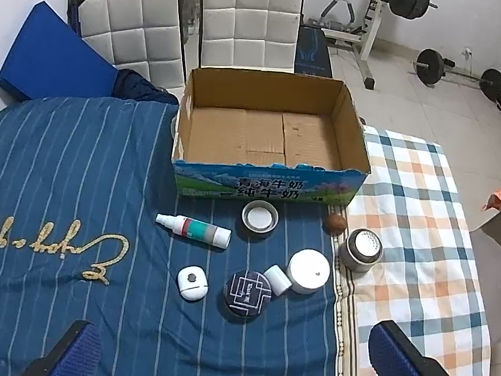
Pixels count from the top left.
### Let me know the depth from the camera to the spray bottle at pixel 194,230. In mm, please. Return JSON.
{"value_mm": 539}

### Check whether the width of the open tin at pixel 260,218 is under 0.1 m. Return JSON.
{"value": true}

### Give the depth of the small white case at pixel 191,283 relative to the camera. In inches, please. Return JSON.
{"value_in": 20}

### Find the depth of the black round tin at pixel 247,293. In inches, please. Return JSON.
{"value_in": 19}

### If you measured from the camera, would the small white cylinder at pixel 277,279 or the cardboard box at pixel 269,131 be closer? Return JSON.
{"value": "small white cylinder"}

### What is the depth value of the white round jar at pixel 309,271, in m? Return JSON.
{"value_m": 0.51}

